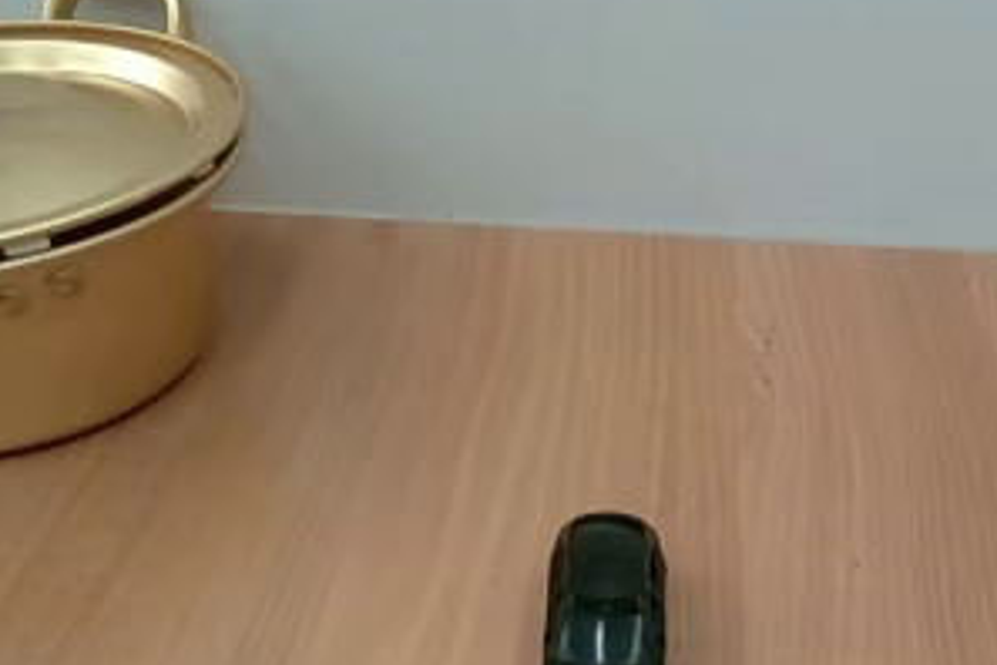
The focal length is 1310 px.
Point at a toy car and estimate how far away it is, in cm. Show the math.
Location: (605, 633)
Edges: (545, 639), (666, 639)
Apparent span = 666 − 545 = 121 px
Physical span ≈ 2.6 cm
Distance = focal length × physical span ÷ apparent span = 1310 × 2.6 ÷ 121 = 28.1 cm
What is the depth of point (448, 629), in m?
0.311
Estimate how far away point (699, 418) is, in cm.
38.6
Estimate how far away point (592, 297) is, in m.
0.444
